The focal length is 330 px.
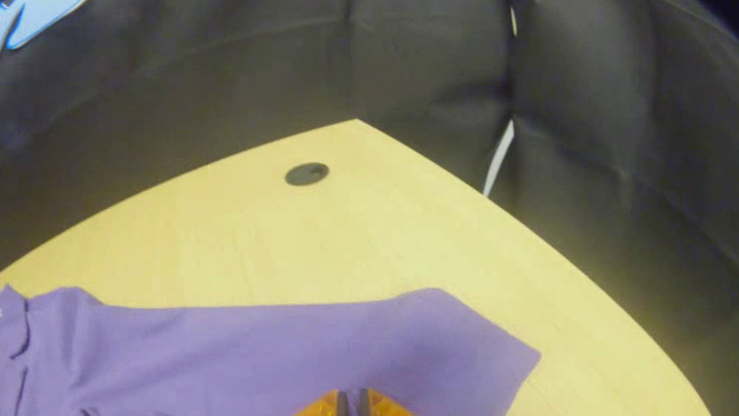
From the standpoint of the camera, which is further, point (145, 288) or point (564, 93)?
point (564, 93)

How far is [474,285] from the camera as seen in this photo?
0.225 m

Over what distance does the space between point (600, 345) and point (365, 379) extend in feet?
0.570

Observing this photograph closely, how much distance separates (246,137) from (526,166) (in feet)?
1.519

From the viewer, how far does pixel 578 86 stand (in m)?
0.376

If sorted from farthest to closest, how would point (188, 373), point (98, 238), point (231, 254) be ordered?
point (98, 238) → point (231, 254) → point (188, 373)

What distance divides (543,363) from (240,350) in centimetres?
20.6

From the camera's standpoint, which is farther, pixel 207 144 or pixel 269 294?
pixel 207 144

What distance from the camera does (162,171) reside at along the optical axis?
0.415m

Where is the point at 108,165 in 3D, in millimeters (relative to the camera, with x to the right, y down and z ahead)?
(-381, -93, 354)

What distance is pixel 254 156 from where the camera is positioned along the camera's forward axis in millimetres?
445

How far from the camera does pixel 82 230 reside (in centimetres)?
34.5

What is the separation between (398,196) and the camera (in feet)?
1.070

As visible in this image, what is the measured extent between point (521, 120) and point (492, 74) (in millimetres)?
108

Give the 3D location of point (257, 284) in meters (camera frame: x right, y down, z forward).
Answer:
(-0.089, 0.067, 0.235)

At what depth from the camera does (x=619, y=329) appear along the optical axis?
174mm

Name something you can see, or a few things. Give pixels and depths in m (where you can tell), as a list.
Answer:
- purple sleeve [271,366]: 0.174 m
- pale wooden counter [350,233]: 0.281 m
- garment [14,412]

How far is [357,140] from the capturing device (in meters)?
0.455
